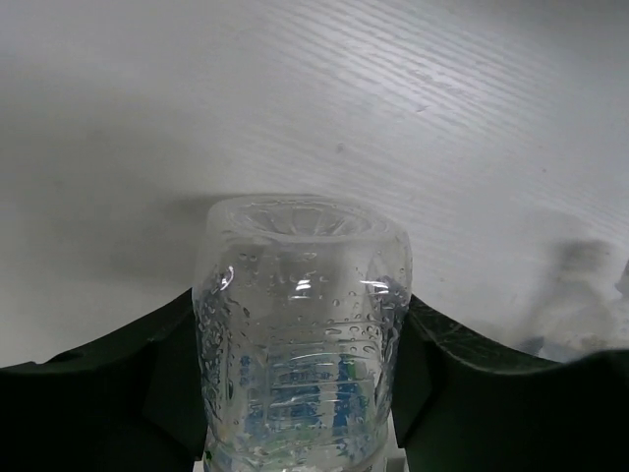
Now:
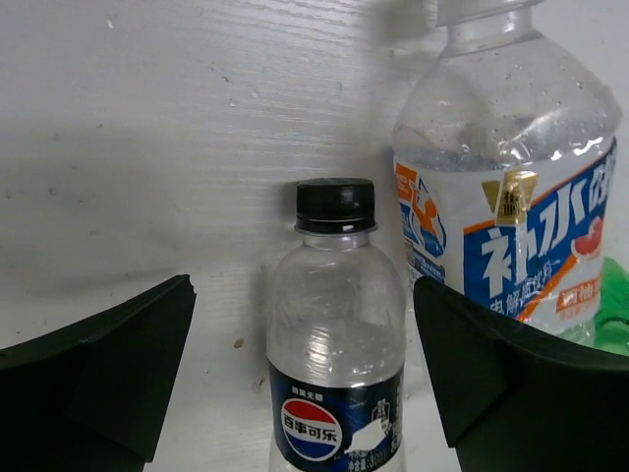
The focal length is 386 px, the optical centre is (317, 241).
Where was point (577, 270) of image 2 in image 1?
out of view
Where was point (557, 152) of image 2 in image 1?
out of view
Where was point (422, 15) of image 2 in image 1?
[589, 256]
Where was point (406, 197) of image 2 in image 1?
hidden
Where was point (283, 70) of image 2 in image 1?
[484, 278]
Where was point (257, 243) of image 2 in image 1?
hidden
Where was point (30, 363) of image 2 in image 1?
on the gripper
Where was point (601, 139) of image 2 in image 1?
out of view
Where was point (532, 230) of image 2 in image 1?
out of view
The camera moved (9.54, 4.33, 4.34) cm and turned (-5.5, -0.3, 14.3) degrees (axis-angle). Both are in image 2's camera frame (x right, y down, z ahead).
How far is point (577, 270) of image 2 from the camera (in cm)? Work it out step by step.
Match in image 1: out of view, so can't triangulate
Depth by eye ≈ 13.0 cm
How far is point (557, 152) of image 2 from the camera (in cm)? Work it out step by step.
Match in image 1: out of view, so can't triangulate
Depth by eye ≈ 11.2 cm
